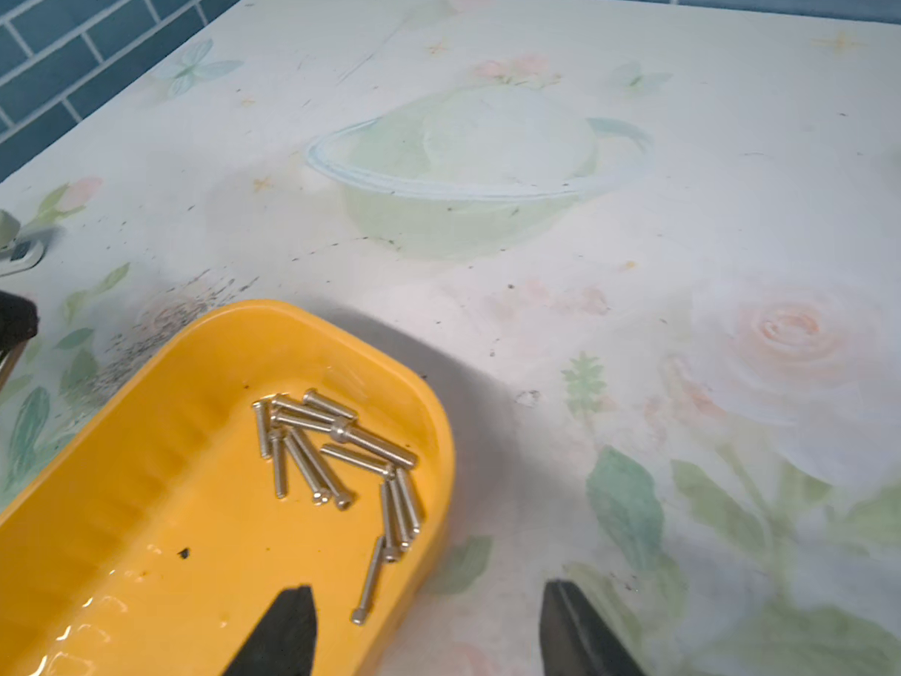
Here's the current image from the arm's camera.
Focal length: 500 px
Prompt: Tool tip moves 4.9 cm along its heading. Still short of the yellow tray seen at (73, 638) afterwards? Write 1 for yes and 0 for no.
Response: 1

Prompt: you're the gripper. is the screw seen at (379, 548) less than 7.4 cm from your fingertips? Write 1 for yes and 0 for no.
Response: 0

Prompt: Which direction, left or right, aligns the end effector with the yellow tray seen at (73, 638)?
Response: Looks like left.

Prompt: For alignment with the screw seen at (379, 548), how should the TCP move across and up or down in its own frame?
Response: To line the gripper up with the screw seen at (379, 548) in its own frame, it should move 1.8 cm left and 11.1 cm down.

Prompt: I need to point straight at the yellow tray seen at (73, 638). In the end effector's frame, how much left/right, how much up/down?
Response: The gripper should go 17.0 cm left and 15.3 cm down.

